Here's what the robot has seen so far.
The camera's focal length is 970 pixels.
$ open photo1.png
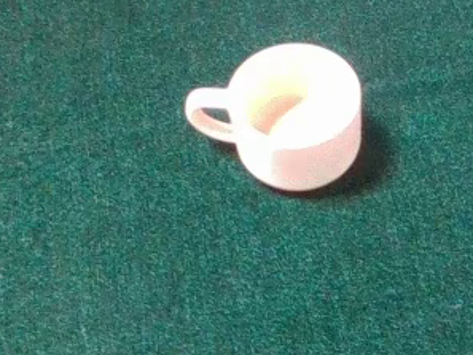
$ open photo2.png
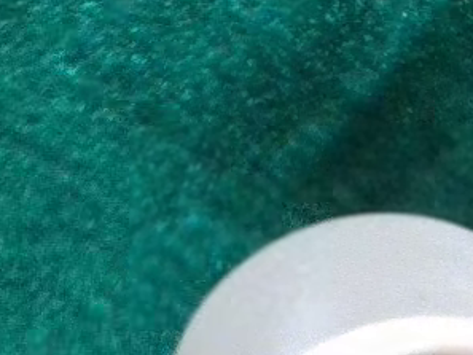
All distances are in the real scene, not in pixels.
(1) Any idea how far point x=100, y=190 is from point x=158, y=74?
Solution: I'd say 2.5 cm.
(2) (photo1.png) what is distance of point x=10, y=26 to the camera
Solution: Around 50.6 cm.
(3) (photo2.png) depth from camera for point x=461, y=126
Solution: Its depth is about 17.3 cm.
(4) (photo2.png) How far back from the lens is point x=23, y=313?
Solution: I'd say 19.5 cm.
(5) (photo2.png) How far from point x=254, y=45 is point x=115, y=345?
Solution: Just about 6.6 cm.
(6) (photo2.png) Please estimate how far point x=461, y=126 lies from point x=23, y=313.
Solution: ~9.2 cm
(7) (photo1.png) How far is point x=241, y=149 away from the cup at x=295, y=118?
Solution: 3.4 cm
